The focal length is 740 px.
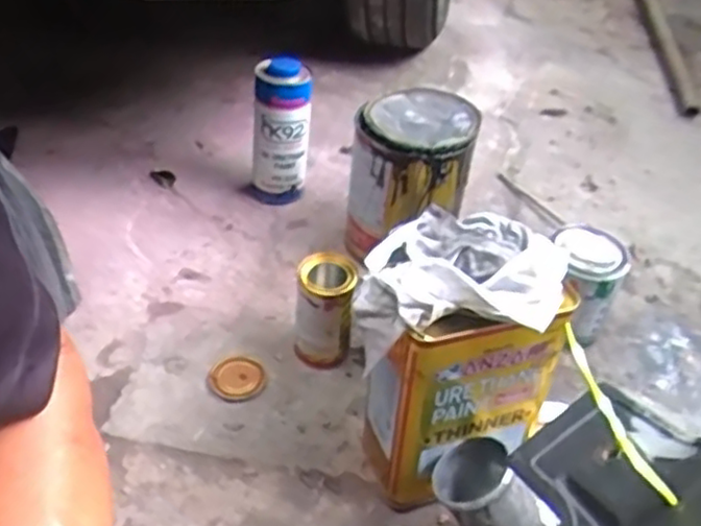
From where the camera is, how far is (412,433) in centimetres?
71.3

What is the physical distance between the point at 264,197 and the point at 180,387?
1.236ft

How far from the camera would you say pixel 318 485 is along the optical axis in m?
0.786

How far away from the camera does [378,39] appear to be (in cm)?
146.1

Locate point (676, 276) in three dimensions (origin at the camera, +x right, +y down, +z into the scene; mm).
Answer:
(484, 19, 1099)

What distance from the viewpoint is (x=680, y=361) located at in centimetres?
95.8

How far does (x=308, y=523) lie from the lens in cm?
76.3

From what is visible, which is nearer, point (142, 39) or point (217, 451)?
point (217, 451)

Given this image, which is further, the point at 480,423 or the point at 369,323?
the point at 480,423

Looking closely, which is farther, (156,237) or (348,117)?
(348,117)

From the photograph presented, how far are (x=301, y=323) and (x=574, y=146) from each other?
2.302ft

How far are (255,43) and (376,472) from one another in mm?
770

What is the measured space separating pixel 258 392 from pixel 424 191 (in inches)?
12.71

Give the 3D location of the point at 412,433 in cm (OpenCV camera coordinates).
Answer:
(6.0, 16.4, 71.3)

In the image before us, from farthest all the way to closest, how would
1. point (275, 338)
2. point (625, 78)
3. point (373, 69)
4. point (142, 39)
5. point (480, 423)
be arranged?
1. point (625, 78)
2. point (373, 69)
3. point (142, 39)
4. point (275, 338)
5. point (480, 423)

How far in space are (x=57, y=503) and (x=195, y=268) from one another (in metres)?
0.784

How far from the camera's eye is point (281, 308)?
3.248 ft

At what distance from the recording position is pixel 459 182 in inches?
37.53

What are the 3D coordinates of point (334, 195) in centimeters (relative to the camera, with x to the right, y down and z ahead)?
(-2.6, -10.9, 119.5)

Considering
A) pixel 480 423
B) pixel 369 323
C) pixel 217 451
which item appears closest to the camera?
pixel 369 323

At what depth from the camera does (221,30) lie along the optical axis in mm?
1272

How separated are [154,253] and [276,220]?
181mm

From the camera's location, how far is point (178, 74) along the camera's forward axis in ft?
4.414
